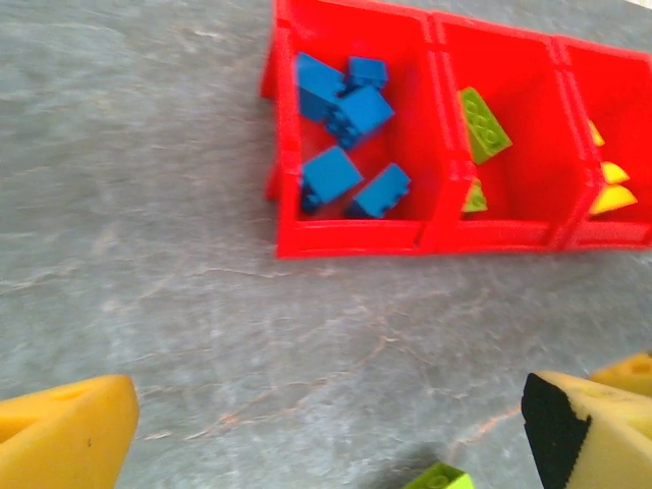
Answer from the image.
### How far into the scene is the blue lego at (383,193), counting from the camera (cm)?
29.9 centimeters

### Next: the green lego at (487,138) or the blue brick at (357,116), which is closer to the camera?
the blue brick

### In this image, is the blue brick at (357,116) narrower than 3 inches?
yes

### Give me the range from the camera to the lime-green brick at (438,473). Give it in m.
0.283 meters

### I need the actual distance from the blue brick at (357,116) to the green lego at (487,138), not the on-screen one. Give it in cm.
13.5 centimeters

